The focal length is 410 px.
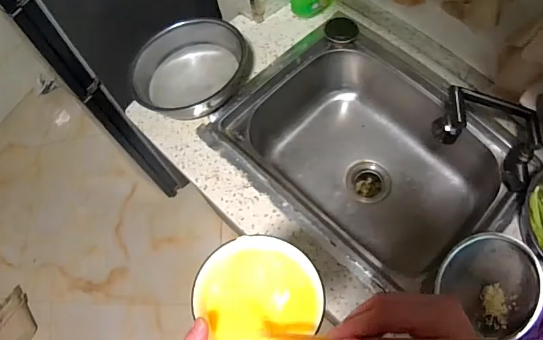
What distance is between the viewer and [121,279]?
60.31 inches

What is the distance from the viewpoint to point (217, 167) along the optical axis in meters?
0.843

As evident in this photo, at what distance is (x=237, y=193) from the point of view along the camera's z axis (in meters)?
0.809

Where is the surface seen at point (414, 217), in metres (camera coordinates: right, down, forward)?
(0.340, 0.107, 0.938)

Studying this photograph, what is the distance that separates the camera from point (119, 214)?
1645 millimetres

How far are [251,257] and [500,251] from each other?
54.3 centimetres

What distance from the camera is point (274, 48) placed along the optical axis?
0.954 m

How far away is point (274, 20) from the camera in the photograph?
3.265ft

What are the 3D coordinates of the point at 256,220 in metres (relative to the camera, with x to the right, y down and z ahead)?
(-0.028, 0.095, 0.779)

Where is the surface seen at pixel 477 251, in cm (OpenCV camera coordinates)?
(38.5, 14.4, 69.5)

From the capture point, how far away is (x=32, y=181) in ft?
6.012

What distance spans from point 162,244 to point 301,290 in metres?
1.354

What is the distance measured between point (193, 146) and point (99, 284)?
97.5 cm

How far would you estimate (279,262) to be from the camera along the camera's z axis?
37.0 centimetres

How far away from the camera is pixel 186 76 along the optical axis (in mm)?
924
